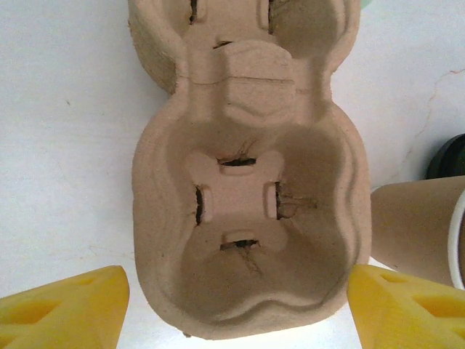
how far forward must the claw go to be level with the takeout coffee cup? ~7.9 centimeters.
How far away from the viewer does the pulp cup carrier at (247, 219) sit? ~16.0 centimeters.
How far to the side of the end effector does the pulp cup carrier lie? Right by 0.6 centimeters.
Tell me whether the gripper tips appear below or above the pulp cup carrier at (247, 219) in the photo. Below.
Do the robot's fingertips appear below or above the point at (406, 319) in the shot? Above.
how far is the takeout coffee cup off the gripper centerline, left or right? Right by 11.3 centimeters.
